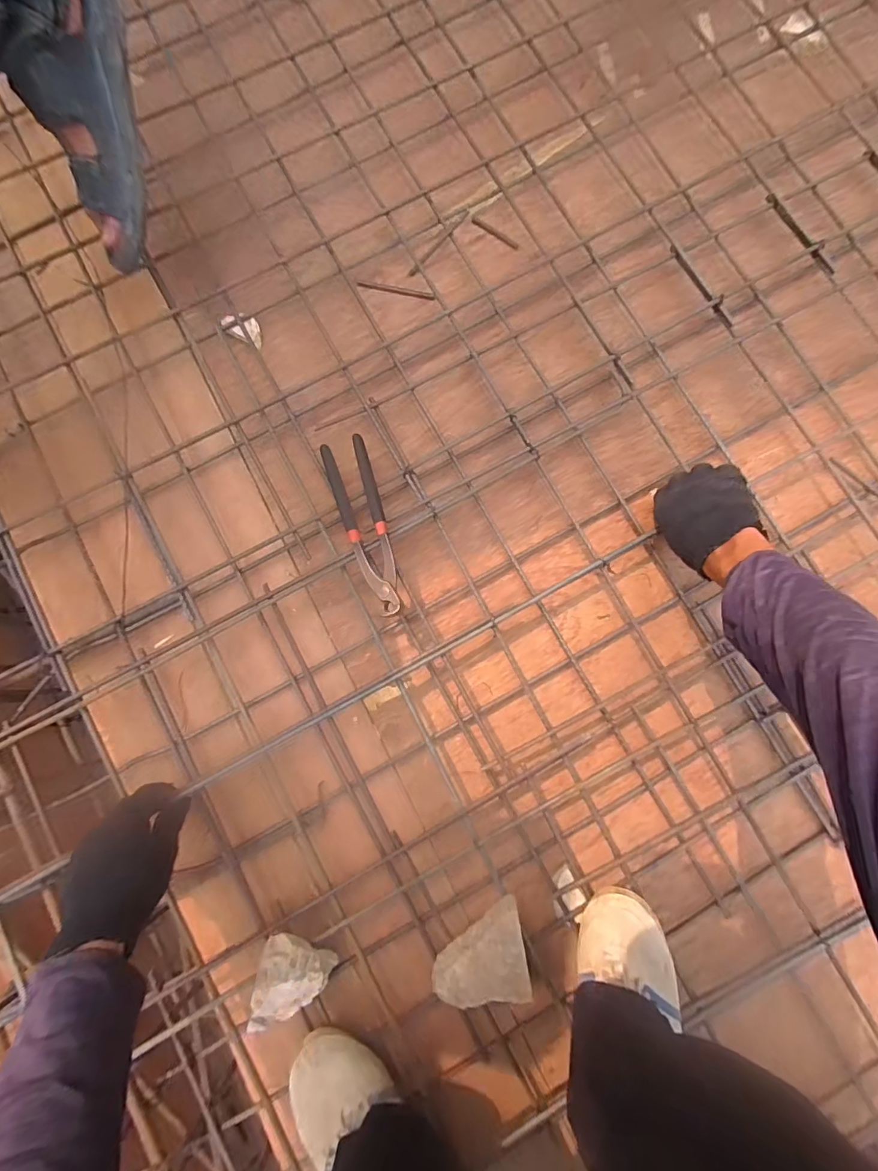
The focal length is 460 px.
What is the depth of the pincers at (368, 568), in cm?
52.2
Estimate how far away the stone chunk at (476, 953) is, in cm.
46.7
